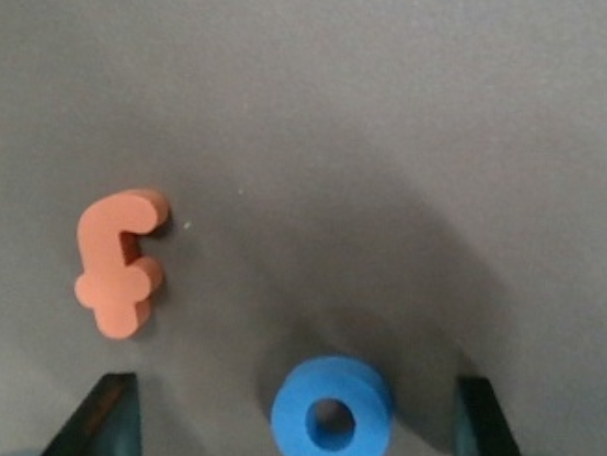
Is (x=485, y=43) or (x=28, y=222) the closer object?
(x=485, y=43)

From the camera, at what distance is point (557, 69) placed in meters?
0.14

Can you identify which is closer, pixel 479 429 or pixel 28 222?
pixel 479 429

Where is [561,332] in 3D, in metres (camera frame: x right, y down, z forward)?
(0.053, 0.021, 0.148)

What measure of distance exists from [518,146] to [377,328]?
0.159 ft

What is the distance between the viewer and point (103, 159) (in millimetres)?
156

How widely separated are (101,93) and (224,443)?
8.2 centimetres

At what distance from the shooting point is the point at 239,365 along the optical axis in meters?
0.16

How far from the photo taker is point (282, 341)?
0.16m

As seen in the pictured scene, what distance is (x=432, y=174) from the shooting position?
5.71 inches

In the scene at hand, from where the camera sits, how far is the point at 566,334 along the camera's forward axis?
148 millimetres

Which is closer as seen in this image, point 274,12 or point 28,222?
point 274,12

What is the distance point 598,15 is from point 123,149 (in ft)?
0.33

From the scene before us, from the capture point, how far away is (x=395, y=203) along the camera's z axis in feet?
0.48

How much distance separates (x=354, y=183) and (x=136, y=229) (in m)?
0.05

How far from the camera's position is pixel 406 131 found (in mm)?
144

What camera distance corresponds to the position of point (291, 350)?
16.0 cm

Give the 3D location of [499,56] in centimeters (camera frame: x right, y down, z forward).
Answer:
(3.9, -3.4, 13.7)

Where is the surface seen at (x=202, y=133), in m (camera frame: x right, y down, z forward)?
(-0.021, -0.020, 0.151)

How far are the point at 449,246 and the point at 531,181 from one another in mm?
21

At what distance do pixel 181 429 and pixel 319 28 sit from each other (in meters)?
0.09
